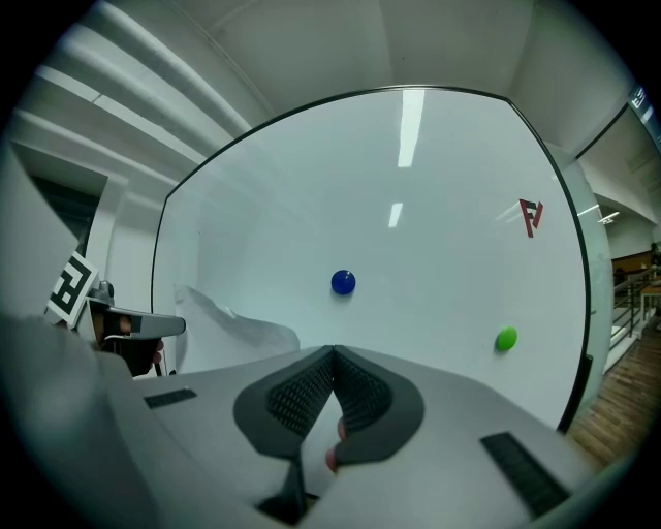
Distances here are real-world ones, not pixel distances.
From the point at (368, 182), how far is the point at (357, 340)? Approx. 20.4 cm.
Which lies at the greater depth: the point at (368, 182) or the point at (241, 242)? The point at (241, 242).
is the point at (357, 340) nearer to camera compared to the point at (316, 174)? Yes.
